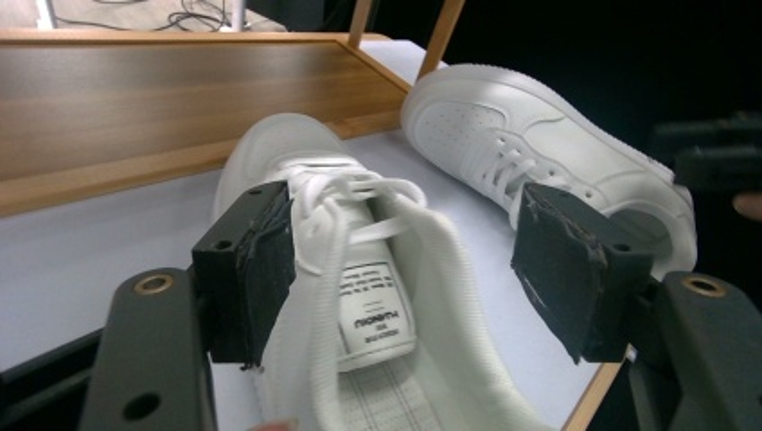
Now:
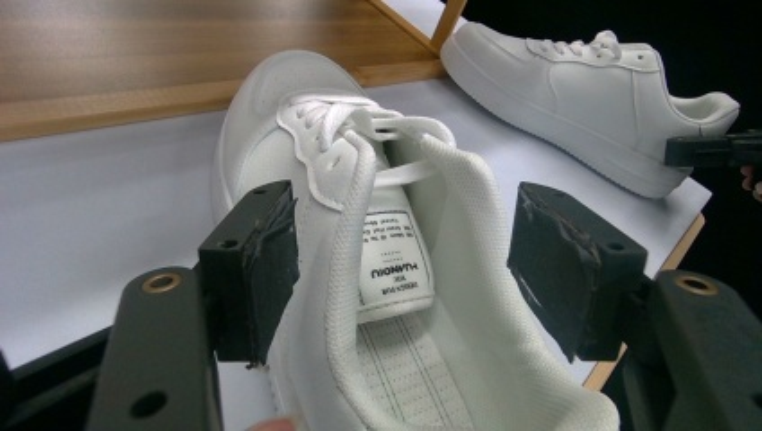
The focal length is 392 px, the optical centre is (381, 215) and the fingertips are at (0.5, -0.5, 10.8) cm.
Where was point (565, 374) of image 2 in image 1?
[531, 412]
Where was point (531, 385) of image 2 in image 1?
[502, 423]
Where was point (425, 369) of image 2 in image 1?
[410, 411]
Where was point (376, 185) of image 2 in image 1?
[356, 242]
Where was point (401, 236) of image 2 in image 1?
[382, 286]
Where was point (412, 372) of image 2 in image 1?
[398, 415]
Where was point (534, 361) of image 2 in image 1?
[504, 401]
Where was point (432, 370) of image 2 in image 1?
[417, 412]
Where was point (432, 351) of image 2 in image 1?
[417, 393]
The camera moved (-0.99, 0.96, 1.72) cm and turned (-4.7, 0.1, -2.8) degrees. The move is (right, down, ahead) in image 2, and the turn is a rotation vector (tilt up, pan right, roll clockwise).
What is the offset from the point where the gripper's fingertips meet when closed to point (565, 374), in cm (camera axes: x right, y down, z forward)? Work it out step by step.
In image 1: (531, 412)
Lens distortion: small
Corrected for the turn = (531, 412) rotated by (4.7, -0.1, 2.8) degrees = (516, 380)
Disparity in x = 516 - 565 = -49 px
Pixels from centre = 516 - 381 = 135 px
Depth = (focal length * move right - pixels from centre * move ahead) / disparity = (392 * (-0.99) - 135 * 1.72) / (-49) = (-388.08 - 232.2) / (-49) = -620.28 / (-49) = 12.7 cm
Right of the camera = (x - centre x) * depth / focal length = (565 - 381) * 12.7 / 392 = 6.0 cm
Down from the camera = (y - centre y) * depth / focal length = (374 - 215) * 12.7 / 392 = 5.2 cm
From the fingertips = (right, down, depth) - fingertips = (6.0, 5.2, 12.7) - (0.5, -0.5, 10.8) = (5.5, 5.7, 1.9) cm
Is that point where the fingertips would close? no
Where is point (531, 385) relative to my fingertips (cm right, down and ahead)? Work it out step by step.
In image 1: (502, 423)
Lens distortion: small
Corrected for the turn = (502, 423) rotated by (4.7, -0.1, 2.8) degrees = (487, 389)
Disparity in x = 487 - 531 = -44 px
Pixels from centre = 487 - 381 = 106 px
Depth = (focal length * move right - pixels from centre * move ahead) / disparity = (392 * (-0.99) - 106 * 1.72) / (-44) = (-388.08 - 182.32) / (-44) = -570.4 / (-44) = 13.0 cm
Right of the camera = (x - centre x) * depth / focal length = (531 - 381) * 13.0 / 392 = 5.0 cm
Down from the camera = (y - centre y) * depth / focal length = (385 - 215) * 13.0 / 392 = 5.6 cm
From the fingertips = (right, down, depth) - fingertips = (5.0, 5.6, 13.0) - (0.5, -0.5, 10.8) = (4.5, 6.1, 2.2) cm
Is that point where the fingertips would close? no
